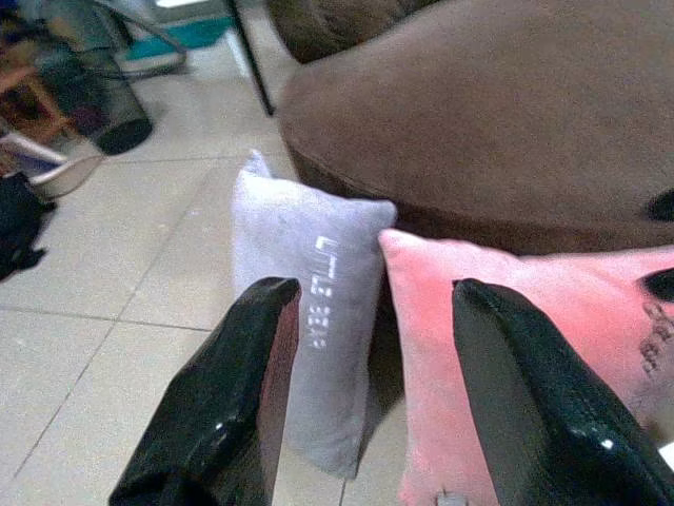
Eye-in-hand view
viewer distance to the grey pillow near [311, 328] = 49.2 cm
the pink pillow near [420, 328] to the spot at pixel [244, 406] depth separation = 34.0 cm
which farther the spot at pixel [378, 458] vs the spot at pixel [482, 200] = the spot at pixel [378, 458]
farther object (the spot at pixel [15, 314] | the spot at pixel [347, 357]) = the spot at pixel [15, 314]
